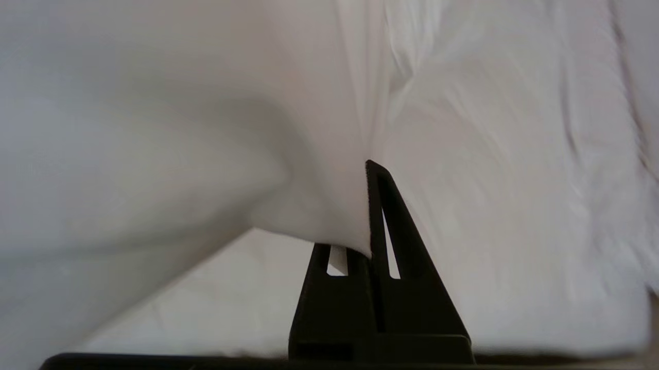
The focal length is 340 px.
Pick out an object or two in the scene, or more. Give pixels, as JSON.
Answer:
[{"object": "duvet cloth", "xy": [154, 128]}]

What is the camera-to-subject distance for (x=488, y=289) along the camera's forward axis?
19.32 inches

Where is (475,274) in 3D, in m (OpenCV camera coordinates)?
(0.207, 0.124, 0.475)

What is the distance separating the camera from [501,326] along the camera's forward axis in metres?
0.522

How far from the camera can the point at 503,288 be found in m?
0.509

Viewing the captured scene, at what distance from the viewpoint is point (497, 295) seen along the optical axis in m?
0.502

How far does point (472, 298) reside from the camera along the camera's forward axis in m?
0.478

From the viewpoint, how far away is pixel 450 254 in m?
0.454

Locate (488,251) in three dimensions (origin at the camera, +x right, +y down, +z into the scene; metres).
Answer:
(0.234, 0.095, 0.495)

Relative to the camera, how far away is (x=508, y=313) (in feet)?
1.712

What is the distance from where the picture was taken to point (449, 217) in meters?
0.463
